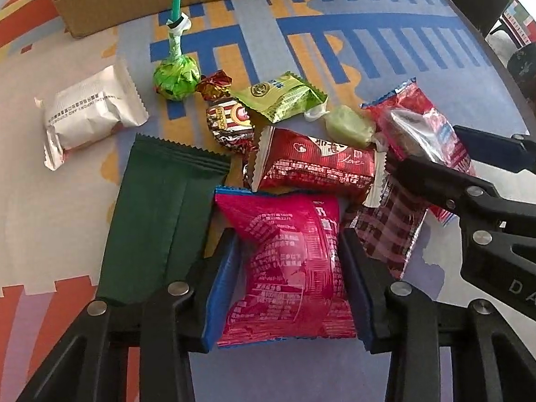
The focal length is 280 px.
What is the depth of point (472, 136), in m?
0.142
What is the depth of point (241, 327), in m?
0.086
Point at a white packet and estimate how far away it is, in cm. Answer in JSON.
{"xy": [85, 109], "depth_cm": 11.1}
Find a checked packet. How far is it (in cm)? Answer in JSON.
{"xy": [390, 229], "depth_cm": 13.0}
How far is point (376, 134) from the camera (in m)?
0.142
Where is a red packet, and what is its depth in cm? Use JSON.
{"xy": [316, 165], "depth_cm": 12.4}
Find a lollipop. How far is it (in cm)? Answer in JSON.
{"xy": [176, 72], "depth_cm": 12.9}
